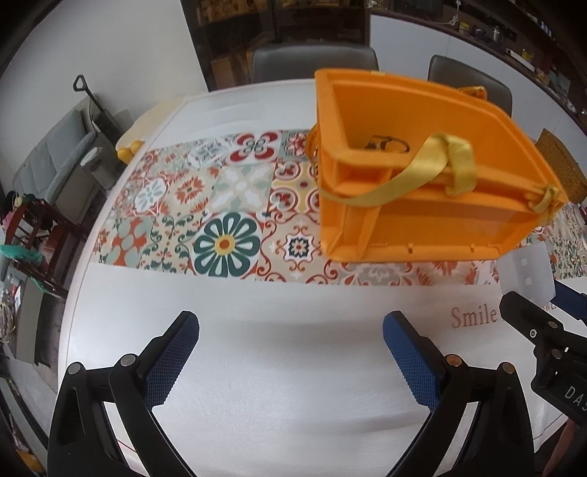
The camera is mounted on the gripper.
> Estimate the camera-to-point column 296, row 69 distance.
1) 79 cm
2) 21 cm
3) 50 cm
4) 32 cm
3)
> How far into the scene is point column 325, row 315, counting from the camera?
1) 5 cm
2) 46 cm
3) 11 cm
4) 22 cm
4)
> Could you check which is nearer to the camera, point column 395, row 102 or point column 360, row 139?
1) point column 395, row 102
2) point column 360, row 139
1)
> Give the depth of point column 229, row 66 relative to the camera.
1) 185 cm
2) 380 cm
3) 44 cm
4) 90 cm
4)
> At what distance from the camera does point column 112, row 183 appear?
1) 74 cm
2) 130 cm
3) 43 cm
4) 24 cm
2)
